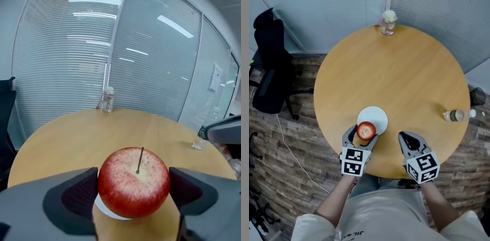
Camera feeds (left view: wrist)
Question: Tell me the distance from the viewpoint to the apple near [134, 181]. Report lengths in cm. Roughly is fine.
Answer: 6 centimetres

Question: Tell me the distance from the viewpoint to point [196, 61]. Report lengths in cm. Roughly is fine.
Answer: 85 centimetres

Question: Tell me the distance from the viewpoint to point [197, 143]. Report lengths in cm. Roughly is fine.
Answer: 34 centimetres

